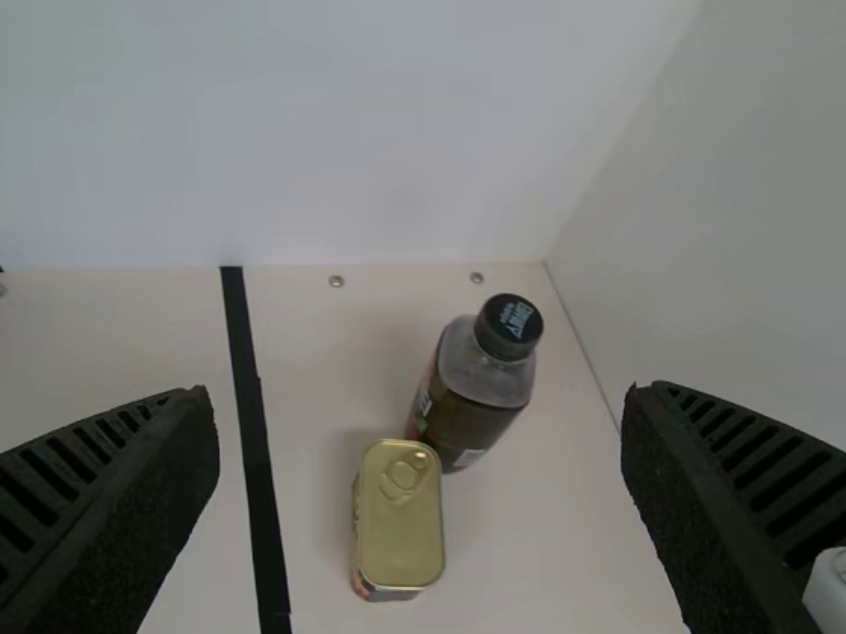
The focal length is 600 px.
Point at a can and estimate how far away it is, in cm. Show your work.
Pixel: (398, 530)
Edge pixels: (353, 520), (442, 520)
Apparent size = 442 - 353 = 89 px
True size ≈ 5.8 cm
Distance from the camera = focal length × true size / apparent size = 600 × 5.8 / 89 = 39.1 cm
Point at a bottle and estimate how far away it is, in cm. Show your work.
Pixel: (477, 385)
Edge pixels: (432, 363), (527, 403)
Apparent size = √((527 - 432)² + (403 - 363)²) = 103 px
True size ≈ 6.5 cm
Distance from the camera = focal length × true size / apparent size = 600 × 6.5 / 103 = 37.9 cm
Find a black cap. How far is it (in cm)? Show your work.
Pixel: (510, 321)
Edge pixels: (494, 355), (523, 298)
Apparent size = √((523 - 494)² + (355 - 298)²) = 64 px
True size ≈ 3.9 cm
Distance from the camera = focal length × true size / apparent size = 600 × 3.9 / 64 = 36.6 cm
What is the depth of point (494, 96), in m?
0.445
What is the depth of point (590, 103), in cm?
47.6
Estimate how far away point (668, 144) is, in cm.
46.6
